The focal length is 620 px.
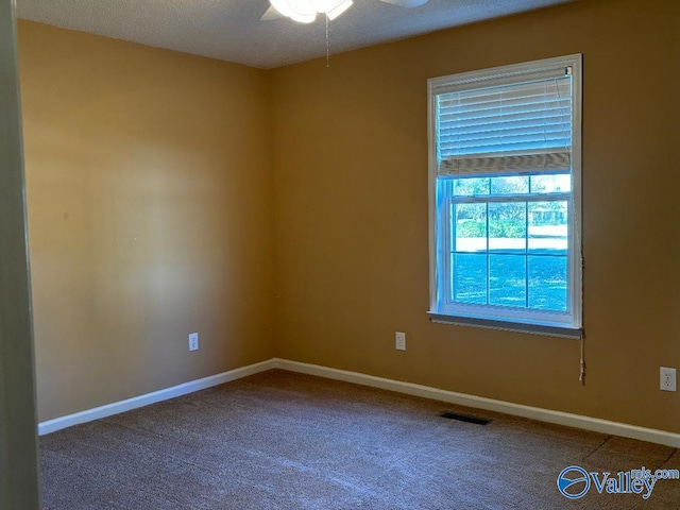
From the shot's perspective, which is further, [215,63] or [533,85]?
[215,63]

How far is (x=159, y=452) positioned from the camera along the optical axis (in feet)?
11.0

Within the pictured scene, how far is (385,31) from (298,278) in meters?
2.00

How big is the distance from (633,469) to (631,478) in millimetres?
101

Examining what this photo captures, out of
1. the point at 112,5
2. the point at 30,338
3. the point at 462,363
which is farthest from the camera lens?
the point at 462,363

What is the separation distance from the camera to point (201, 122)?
14.7 feet

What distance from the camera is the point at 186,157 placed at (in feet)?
14.4

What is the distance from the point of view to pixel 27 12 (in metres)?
3.37

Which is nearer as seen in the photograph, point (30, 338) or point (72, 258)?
point (30, 338)

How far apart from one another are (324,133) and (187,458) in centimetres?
253

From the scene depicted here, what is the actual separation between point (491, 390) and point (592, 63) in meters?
2.04

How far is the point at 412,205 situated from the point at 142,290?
1.92 meters

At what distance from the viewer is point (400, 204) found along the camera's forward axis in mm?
4266

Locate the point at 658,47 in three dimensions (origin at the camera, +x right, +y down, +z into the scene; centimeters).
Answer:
(164, -107, 318)

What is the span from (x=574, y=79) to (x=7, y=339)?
3.52 meters

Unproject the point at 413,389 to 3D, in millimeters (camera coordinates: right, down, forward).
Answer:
(513, 933, 4277)

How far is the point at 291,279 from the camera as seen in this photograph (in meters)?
4.98

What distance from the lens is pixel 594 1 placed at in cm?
338

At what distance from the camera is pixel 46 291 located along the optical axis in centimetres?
365

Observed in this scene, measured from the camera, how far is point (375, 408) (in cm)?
401

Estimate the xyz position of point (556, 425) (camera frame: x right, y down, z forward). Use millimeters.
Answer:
(1267, 999, 3609)

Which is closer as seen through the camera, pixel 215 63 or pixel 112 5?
pixel 112 5

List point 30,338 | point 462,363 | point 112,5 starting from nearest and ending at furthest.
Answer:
point 30,338 < point 112,5 < point 462,363
